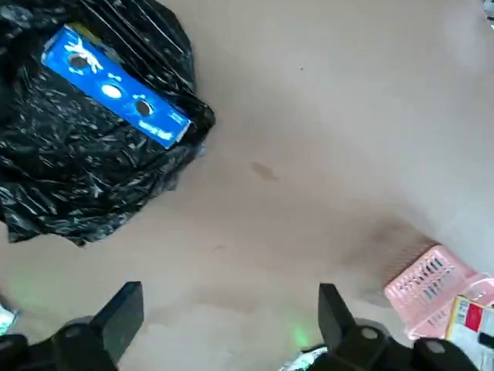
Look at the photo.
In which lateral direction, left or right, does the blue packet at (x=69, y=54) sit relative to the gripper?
left
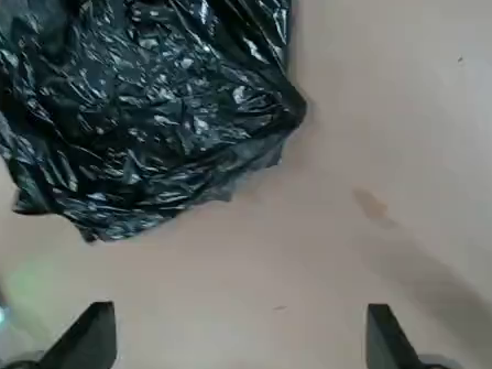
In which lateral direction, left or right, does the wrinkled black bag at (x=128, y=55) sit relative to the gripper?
left
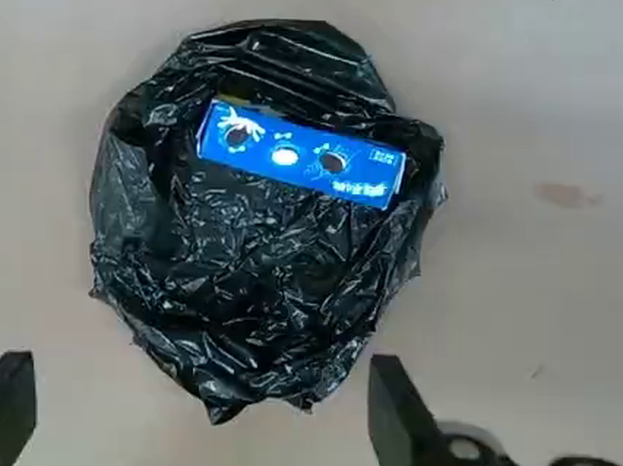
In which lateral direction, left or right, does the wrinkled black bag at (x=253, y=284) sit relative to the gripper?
right
